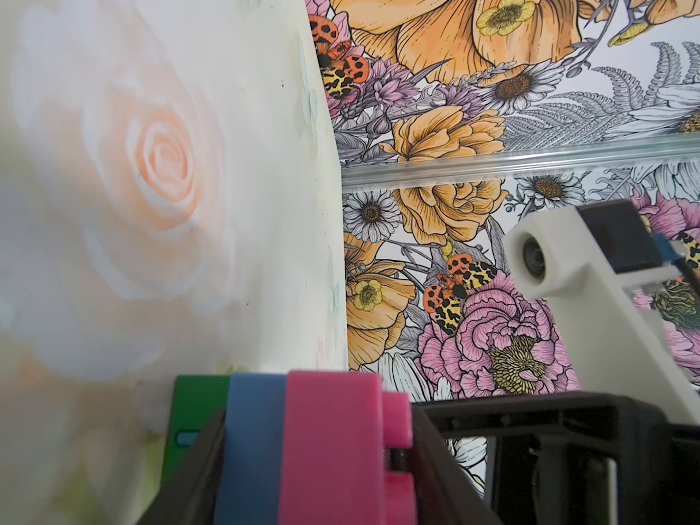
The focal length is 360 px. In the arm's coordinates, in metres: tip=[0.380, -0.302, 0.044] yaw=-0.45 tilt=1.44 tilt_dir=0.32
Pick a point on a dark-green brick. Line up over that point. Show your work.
Dark-green brick: pixel (197, 405)
Spot straight below the gripper: (206, 425)
Offset right in the image ≈ -0.004 m
Offset up in the image ≈ 0.005 m
Image right, in the arm's axes = (cos(yaw), sin(yaw)) = (cos(-0.45), sin(-0.45)) = (0.900, -0.435)
Image up, in the arm's axes = (-sin(yaw), cos(yaw)) = (0.435, 0.900)
Move = offset right · image right + offset up · image up = -0.004 · (0.900, -0.435) + 0.005 · (0.435, 0.900) = (-0.001, 0.006) m
New position = tip + move = (0.380, -0.302) + (-0.001, 0.006) = (0.379, -0.296) m
Distance to move = √((-0.001)² + 0.006²) = 0.006 m
Lined up to begin with (within 0.02 m)? 0.006 < 0.02, so yes
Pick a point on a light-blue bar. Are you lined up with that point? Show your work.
Light-blue bar: pixel (253, 443)
Spot straight below the gripper: (206, 425)
Offset right in the image ≈ -0.024 m (as if seen from straight overhead; perspective puts the point's pixel right of the landing spot)
Offset up in the image ≈ 0.001 m
Image right, in the arm's axes = (cos(yaw), sin(yaw)) = (cos(-0.45), sin(-0.45)) = (0.900, -0.435)
Image up, in the arm's axes = (-sin(yaw), cos(yaw)) = (0.435, 0.900)
Move = offset right · image right + offset up · image up = -0.024 · (0.900, -0.435) + 0.001 · (0.435, 0.900) = (-0.021, 0.011) m
New position = tip + move = (0.380, -0.302) + (-0.021, 0.011) = (0.359, -0.291) m
Distance to move = √((-0.021)² + 0.011²) = 0.024 m
Lined up (within 0.02 m)? 0.024 ≥ 0.02, so no
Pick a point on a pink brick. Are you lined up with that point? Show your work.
Pink brick: pixel (335, 460)
Spot straight below the gripper: (206, 425)
Offset right in the image ≈ -0.033 m (as if seen from straight overhead; perspective puts the point's pixel right of the landing spot)
Offset up in the image ≈ 0.002 m
Image right, in the arm's axes = (cos(yaw), sin(yaw)) = (cos(-0.45), sin(-0.45)) = (0.900, -0.435)
Image up, in the arm's axes = (-sin(yaw), cos(yaw)) = (0.435, 0.900)
Move = offset right · image right + offset up · image up = -0.033 · (0.900, -0.435) + 0.002 · (0.435, 0.900) = (-0.029, 0.016) m
New position = tip + move = (0.380, -0.302) + (-0.029, 0.016) = (0.351, -0.286) m
Distance to move = √((-0.029)² + 0.016²) = 0.033 m
Lined up (within 0.02 m)? 0.033 ≥ 0.02, so no
